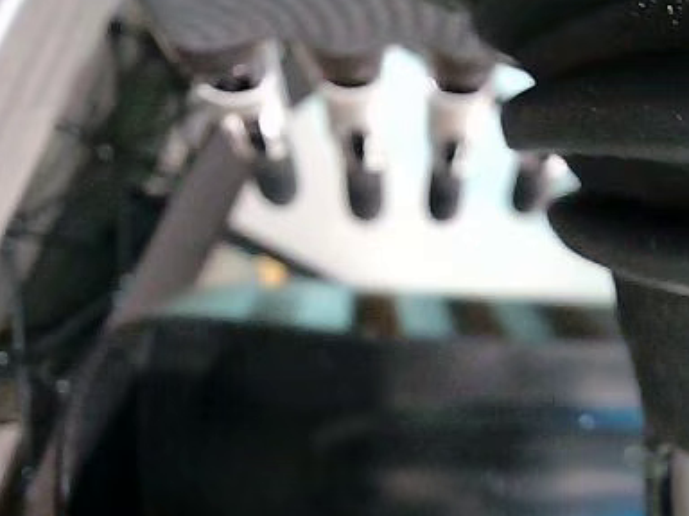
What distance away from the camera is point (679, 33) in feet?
0.170

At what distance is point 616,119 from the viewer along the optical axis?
0.054 metres

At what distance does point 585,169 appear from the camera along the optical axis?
7.1cm

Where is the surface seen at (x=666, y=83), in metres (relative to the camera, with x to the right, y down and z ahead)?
(0.029, -0.016, 0.050)

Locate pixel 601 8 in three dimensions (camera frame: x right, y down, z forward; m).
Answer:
(0.025, -0.024, 0.056)

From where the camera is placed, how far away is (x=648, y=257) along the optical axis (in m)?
0.060

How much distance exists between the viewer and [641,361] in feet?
0.250

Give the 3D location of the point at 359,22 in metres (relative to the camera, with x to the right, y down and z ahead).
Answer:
(0.003, -0.040, 0.101)

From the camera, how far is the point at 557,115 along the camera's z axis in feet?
0.202

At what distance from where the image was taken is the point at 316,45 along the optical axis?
0.370 feet

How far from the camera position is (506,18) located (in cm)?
6.6

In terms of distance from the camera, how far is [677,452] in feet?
0.248
